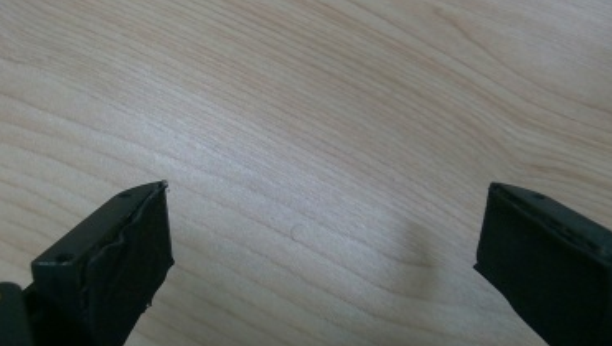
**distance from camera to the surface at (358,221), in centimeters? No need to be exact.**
12 cm, roughly.

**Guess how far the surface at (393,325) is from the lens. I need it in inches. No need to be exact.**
I'd estimate 4 in.

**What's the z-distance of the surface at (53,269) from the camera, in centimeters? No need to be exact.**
Its depth is about 6 cm.

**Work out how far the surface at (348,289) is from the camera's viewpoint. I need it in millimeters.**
The camera is 114 mm from the surface at (348,289).

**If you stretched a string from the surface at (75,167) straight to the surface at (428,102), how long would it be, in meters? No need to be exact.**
~0.13 m

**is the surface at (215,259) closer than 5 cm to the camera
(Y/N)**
N

